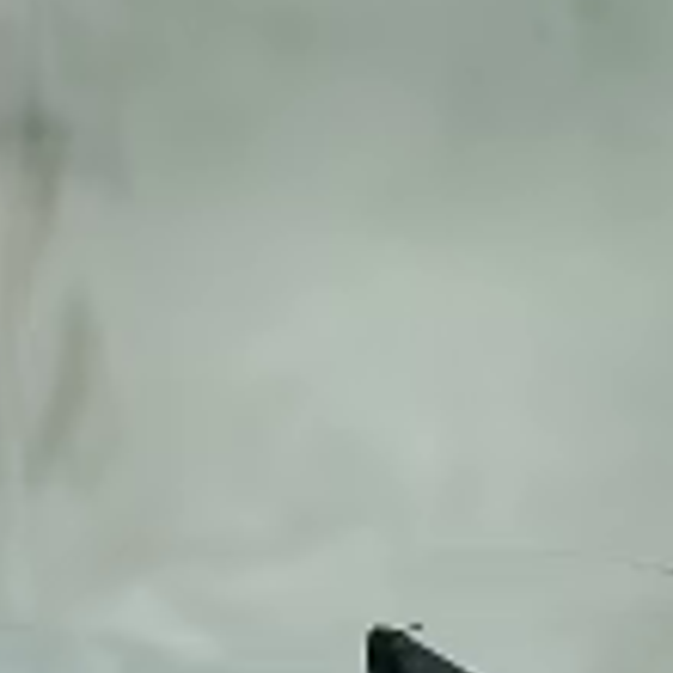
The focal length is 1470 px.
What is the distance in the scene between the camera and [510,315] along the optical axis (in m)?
0.251

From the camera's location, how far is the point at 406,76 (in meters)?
0.217

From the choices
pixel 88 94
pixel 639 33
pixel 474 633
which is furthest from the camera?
pixel 474 633

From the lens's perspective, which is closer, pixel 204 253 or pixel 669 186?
pixel 204 253

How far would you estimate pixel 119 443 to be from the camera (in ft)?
0.711

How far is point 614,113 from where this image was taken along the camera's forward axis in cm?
24.4

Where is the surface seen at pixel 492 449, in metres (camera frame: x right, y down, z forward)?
(0.027, 0.020, 0.264)

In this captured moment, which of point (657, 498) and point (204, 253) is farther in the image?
point (657, 498)

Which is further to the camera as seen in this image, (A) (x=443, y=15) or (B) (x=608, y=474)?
(B) (x=608, y=474)

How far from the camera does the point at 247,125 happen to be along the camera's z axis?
20.6cm

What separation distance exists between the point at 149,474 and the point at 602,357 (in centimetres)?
9.0

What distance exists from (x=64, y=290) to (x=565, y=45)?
0.087 metres

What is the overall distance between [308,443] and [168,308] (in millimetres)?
40

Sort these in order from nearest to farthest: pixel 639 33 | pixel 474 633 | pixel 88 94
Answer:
pixel 88 94
pixel 639 33
pixel 474 633

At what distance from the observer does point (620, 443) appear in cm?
28.4

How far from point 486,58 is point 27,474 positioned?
9.1 centimetres

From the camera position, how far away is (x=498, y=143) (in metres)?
0.233

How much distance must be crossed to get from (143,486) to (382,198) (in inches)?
2.22

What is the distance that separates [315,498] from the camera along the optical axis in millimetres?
245

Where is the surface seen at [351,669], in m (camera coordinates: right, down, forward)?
(0.003, 0.062, 0.271)

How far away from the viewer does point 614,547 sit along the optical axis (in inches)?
11.72

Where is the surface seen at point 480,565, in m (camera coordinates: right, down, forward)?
(0.027, 0.043, 0.277)

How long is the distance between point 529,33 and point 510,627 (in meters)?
0.121
